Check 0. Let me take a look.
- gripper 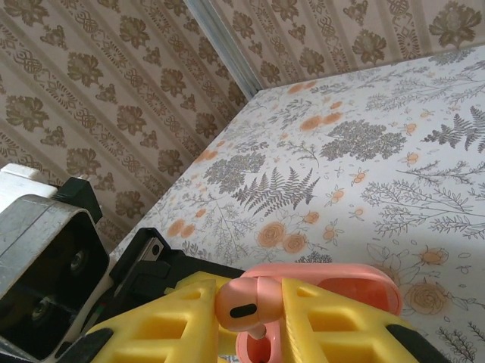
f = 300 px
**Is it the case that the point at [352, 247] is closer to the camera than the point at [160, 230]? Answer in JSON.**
{"estimate": true}

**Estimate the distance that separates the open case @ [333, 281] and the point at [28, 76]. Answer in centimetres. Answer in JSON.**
{"estimate_cm": 67.3}

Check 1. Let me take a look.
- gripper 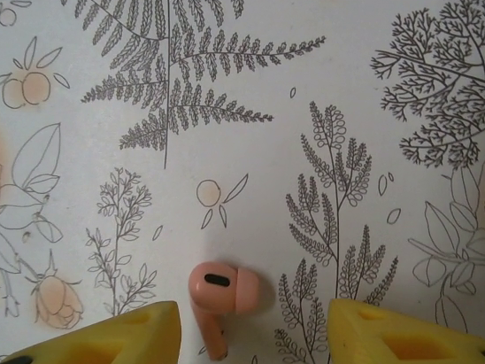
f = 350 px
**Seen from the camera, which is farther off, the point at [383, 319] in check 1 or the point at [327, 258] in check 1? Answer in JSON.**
{"estimate": "point at [327, 258] in check 1"}

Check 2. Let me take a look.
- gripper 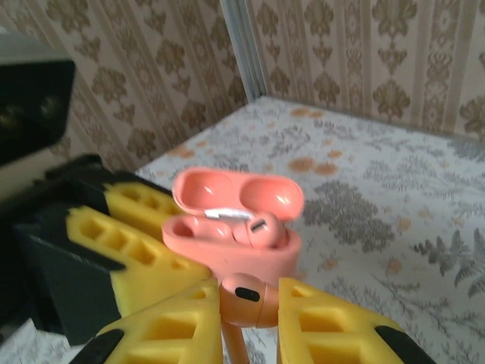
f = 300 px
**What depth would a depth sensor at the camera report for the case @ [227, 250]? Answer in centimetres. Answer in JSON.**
{"estimate_cm": 12.0}

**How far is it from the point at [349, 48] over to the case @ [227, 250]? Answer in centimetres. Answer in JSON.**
{"estimate_cm": 51.2}

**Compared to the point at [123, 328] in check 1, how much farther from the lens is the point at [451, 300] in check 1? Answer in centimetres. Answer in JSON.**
{"estimate_cm": 3.0}

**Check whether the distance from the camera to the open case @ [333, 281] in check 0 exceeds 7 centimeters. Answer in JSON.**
{"estimate": true}

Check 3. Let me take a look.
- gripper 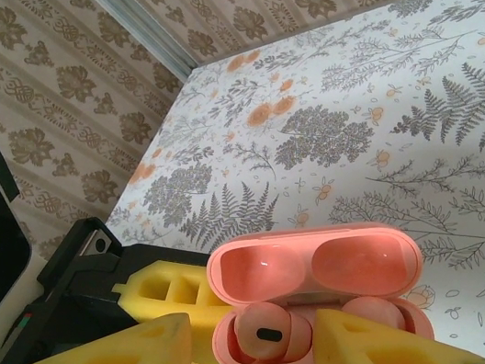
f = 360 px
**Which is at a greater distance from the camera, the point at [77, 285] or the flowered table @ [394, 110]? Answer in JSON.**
{"estimate": "flowered table @ [394, 110]"}

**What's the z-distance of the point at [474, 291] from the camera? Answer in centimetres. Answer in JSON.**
{"estimate_cm": 22.8}

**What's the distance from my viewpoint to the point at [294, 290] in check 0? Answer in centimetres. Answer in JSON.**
{"estimate_cm": 8.2}

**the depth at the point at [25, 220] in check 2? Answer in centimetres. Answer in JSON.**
{"estimate_cm": 11.9}

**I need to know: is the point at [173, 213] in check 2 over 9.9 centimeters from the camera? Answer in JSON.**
{"estimate": true}

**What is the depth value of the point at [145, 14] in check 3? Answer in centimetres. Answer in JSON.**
{"estimate_cm": 72.5}

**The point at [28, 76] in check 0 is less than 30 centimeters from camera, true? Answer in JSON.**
{"estimate": false}

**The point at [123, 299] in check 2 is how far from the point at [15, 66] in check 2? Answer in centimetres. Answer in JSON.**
{"estimate_cm": 8.8}

